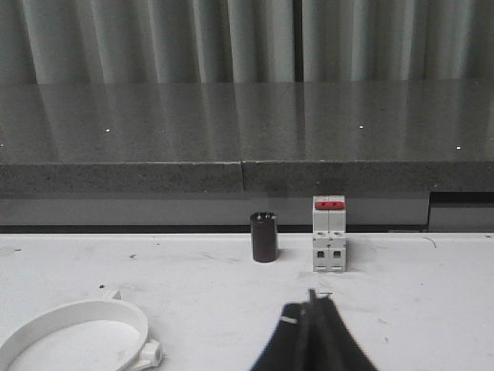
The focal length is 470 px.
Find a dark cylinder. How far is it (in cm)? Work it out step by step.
Pixel: (264, 238)
Opposite edges: (262, 211), (265, 262)
Size in pixels = √((265 − 262)² + (262 − 211)²) = 51 px
Physical size ≈ 5.7 cm
Distance = focal length × physical size ÷ size in pixels = 470 × 5.7 ÷ 51 = 52.5 cm
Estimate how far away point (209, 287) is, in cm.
48.8
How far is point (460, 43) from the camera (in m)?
1.111
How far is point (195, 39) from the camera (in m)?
1.139
